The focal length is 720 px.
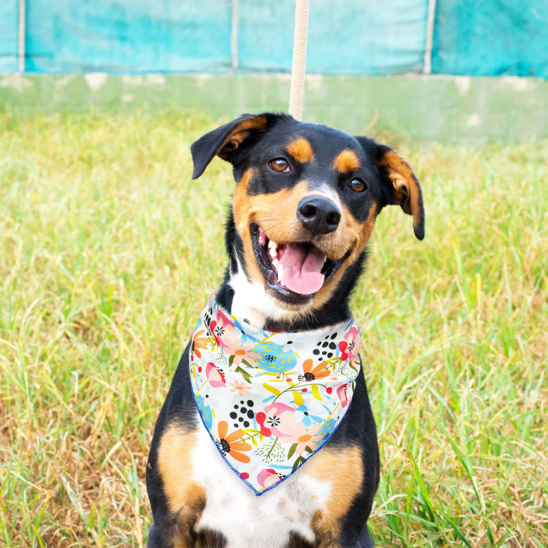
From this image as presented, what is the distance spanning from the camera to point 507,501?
8.46 ft

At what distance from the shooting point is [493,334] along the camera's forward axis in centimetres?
371

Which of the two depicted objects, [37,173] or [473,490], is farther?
[37,173]

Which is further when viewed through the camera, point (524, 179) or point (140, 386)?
point (524, 179)

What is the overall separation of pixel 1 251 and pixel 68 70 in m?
5.42

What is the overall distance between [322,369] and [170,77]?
7724 millimetres

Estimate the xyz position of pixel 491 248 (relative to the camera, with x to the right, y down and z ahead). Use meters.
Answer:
(1.39, -0.16, 4.62)

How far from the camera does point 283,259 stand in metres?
2.23

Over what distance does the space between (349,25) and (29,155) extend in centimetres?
442

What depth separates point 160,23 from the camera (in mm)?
9164

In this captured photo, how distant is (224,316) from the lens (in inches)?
90.3

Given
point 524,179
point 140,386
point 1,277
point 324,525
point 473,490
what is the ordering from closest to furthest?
point 324,525 → point 473,490 → point 140,386 → point 1,277 → point 524,179

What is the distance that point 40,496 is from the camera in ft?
8.47

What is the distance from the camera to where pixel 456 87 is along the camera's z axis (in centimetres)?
919

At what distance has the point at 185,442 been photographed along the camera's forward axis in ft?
6.85

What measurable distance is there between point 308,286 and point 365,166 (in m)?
0.52

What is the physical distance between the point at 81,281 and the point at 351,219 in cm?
211

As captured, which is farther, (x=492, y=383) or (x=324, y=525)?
(x=492, y=383)

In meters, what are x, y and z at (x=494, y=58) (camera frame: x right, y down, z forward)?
(2.79, -2.73, 9.16)

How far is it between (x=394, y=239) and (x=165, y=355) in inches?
82.1

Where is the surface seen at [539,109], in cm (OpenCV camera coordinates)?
(343, -212, 934)

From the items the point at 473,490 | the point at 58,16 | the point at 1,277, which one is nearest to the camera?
the point at 473,490

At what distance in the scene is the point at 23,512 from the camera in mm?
2496
